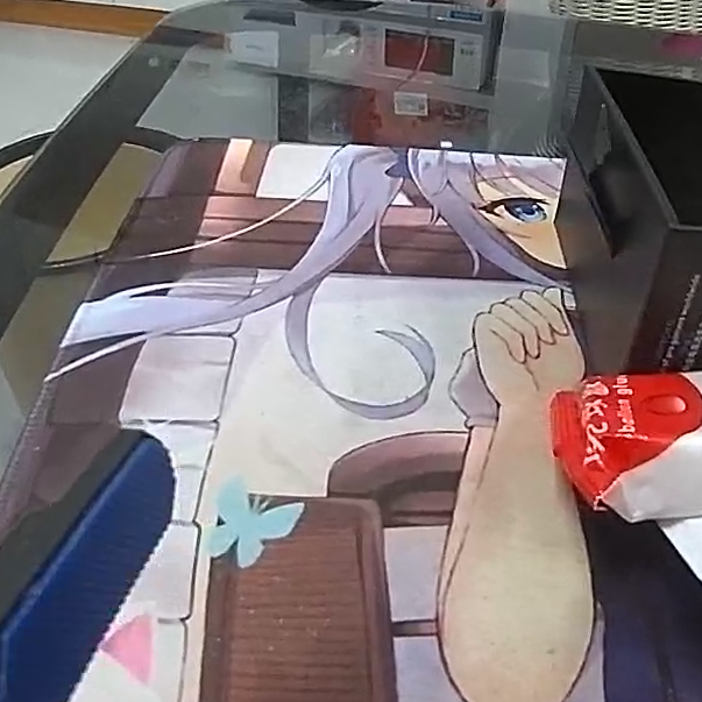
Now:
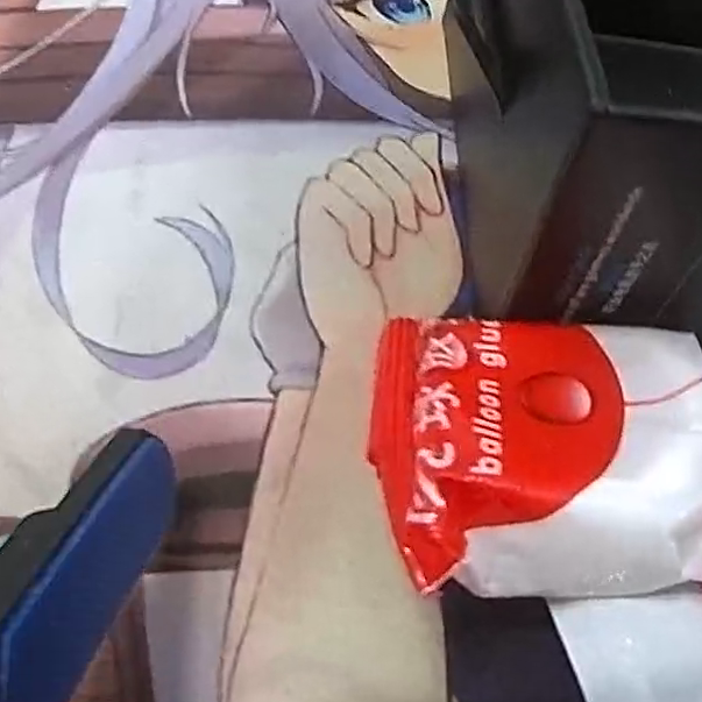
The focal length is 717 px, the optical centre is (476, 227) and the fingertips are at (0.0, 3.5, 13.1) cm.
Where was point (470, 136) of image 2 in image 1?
[582, 289]
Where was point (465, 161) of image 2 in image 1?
[580, 305]
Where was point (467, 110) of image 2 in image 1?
[578, 274]
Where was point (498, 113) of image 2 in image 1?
[608, 259]
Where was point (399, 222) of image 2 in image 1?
[541, 338]
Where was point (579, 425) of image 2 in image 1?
[680, 415]
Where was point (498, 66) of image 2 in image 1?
[608, 229]
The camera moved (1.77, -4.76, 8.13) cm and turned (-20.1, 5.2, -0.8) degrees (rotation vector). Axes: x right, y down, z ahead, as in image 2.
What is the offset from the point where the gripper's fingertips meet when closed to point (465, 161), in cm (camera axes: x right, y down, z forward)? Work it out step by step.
Same point in image 1: (580, 305)
Lens distortion: small
Corrected for the turn = (580, 305) rotated by (20.1, -5.2, 0.8) degrees = (516, 51)
Disparity in y = 51 − 161 = -110 px
Pixels from centre = 51 − 227 = -176 px
Depth = (focal length × move down − pixels from centre × move ahead) / disparity = (717 × (-4.76) − (-176) × 8.13) / (-110) = (-3412.92 − (-1430.88)) / (-110) = -1982.04 / (-110) = 18.0 cm
Right of the camera = (x − centre x) × depth / focal length = (465 − 476) × 18.0 / 717 = -0.3 cm
Down from the camera = (y − centre y) × depth / focal length = (161 − 227) × 18.0 / 717 = -1.7 cm
Offset = (right, down, depth) − fingertips = (-0.3, -1.7, 18.0) − (0.0, 3.5, 13.1) = (-0.3, -5.2, 4.9) cm
Would closing now pinch that exact spot? no
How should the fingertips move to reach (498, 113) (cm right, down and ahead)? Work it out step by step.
Same point in image 1: (608, 259)
Lens distortion: small
Corrected for the turn = (608, 259) rotated by (20.1, -5.2, 0.8) degrees = (547, 3)
Disparity in y = 3 − 113 = -110 px
Pixels from centre = 3 − 227 = -224 px
Depth = (focal length × move down − pixels from centre × move ahead) / disparity = (717 × (-4.76) − (-224) × 8.13) / (-110) = (-3412.92 − (-1821.12)) / (-110) = -1591.8 / (-110) = 14.5 cm
Right of the camera = (x − centre x) × depth / focal length = (498 − 476) × 14.5 / 717 = 0.4 cm
Down from the camera = (y − centre y) × depth / focal length = (113 − 227) × 14.5 / 717 = -2.3 cm
Offset = (right, down, depth) − fingertips = (0.4, -2.3, 14.5) − (0.0, 3.5, 13.1) = (0.4, -5.8, 1.4) cm
Would closing now pinch that exact spot? no
